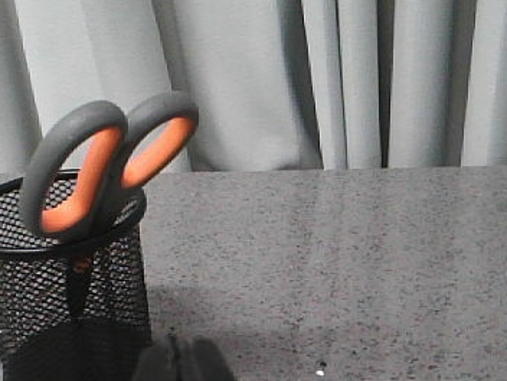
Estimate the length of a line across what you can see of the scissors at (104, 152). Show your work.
Actual size ≈ 7.1 cm
Edges: (33, 232), (155, 95)
Size in pixels = √((155 − 33)² + (232 − 95)²) = 183 px
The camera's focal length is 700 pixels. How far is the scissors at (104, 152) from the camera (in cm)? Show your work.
Distance from the camera = focal length × actual size ÷ size in pixels = 700 × 7.1 ÷ 183 = 27.2 cm
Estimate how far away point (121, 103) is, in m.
0.59
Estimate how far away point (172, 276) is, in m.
0.46
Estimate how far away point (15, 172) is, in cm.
66.4
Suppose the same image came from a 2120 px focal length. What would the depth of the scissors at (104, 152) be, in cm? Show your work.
Distance from the camera = focal length × actual size ÷ size in pixels = 2120 × 7.1 ÷ 183 = 82.3 cm
